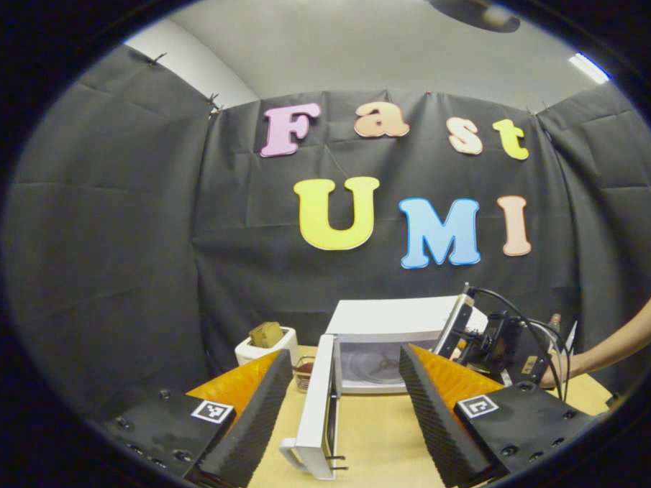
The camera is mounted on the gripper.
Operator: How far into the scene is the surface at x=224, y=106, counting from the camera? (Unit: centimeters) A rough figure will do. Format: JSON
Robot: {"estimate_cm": 109}
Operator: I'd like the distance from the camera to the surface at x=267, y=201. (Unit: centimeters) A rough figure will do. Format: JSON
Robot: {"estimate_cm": 94}
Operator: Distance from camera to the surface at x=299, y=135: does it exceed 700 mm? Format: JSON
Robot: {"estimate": true}
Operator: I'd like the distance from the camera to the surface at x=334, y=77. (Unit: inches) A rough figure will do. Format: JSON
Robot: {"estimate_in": 74}
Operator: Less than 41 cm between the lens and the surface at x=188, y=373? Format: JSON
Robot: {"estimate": false}
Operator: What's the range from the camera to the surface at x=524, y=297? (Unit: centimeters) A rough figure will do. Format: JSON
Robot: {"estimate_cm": 75}
